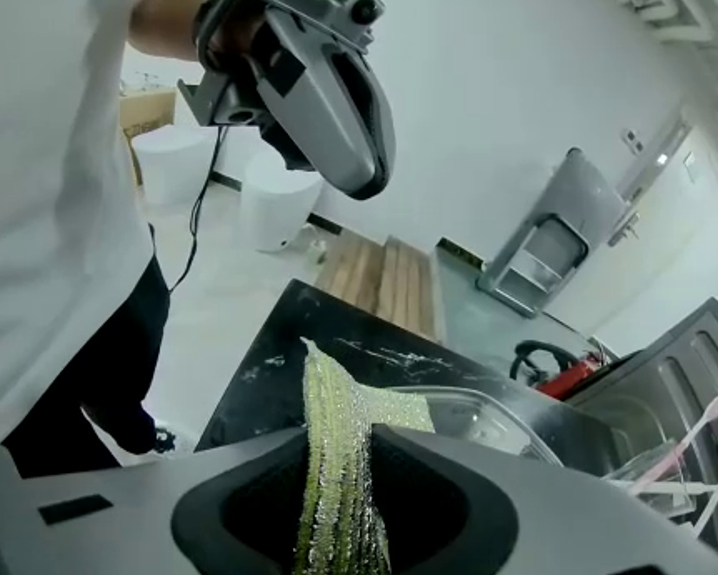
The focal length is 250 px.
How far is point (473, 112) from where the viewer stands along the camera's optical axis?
1.306 meters

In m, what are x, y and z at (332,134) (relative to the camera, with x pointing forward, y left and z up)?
(0.103, 0.012, 0.069)

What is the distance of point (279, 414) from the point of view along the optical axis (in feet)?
0.408

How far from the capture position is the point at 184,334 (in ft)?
3.235

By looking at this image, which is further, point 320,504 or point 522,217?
point 522,217

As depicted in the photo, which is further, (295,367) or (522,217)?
(522,217)

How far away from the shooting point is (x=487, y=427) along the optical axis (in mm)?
171

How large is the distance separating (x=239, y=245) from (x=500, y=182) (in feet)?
5.826

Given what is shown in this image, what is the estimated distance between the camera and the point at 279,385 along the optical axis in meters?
0.136

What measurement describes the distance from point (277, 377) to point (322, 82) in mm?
155

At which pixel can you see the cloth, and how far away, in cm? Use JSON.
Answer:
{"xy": [335, 525], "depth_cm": 6.4}

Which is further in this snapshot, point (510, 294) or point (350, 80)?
point (510, 294)

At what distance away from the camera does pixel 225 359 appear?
0.990 metres

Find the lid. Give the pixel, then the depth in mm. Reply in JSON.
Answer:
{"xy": [493, 415], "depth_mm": 178}

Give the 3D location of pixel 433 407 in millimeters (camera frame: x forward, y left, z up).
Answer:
(162, -53, -84)

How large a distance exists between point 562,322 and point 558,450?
8.295 feet

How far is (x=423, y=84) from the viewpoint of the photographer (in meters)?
1.263

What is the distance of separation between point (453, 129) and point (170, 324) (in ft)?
6.267

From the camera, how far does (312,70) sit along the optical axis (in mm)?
91
